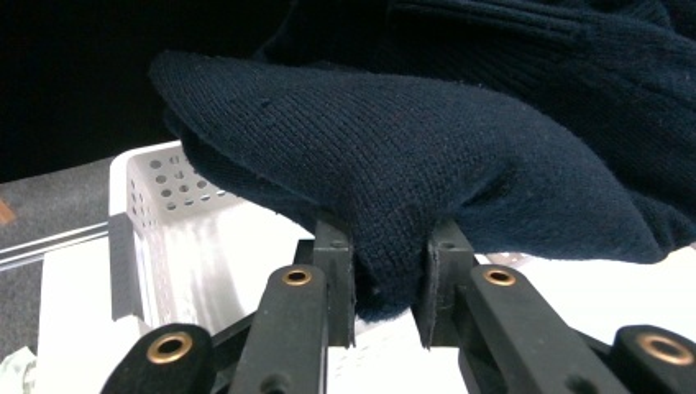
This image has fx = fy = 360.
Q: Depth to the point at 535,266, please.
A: 33.2 centimeters
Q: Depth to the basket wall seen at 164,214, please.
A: 31.9 centimeters
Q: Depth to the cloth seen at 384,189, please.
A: 8.2 centimeters
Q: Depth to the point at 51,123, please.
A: 97.5 centimeters
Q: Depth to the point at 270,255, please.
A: 31.7 centimeters
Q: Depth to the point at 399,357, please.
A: 26.2 centimeters
